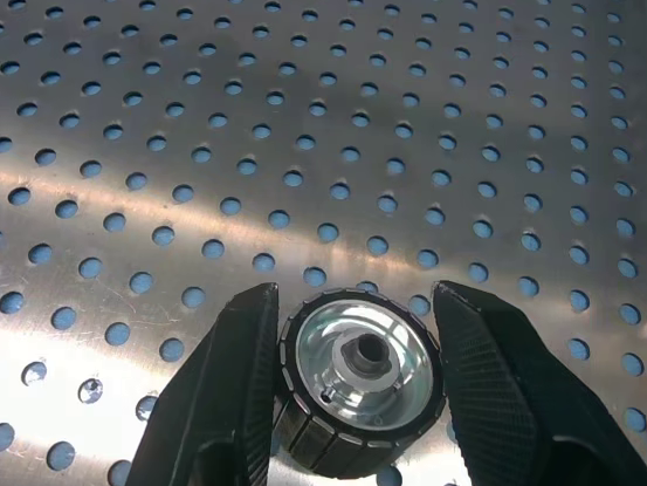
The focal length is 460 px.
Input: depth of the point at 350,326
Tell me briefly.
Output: The point at 350,326 sits about 4.1 in away.
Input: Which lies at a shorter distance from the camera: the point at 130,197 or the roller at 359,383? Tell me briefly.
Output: The roller at 359,383 is the nearer one.
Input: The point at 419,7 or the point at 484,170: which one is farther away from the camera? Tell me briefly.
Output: The point at 419,7 is the farther one.
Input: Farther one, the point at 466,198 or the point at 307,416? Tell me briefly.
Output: The point at 466,198 sits farther back.
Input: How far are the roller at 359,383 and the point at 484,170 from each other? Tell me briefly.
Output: I get 5.0 in.
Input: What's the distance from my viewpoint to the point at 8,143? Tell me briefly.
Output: I'd say 6.8 in.
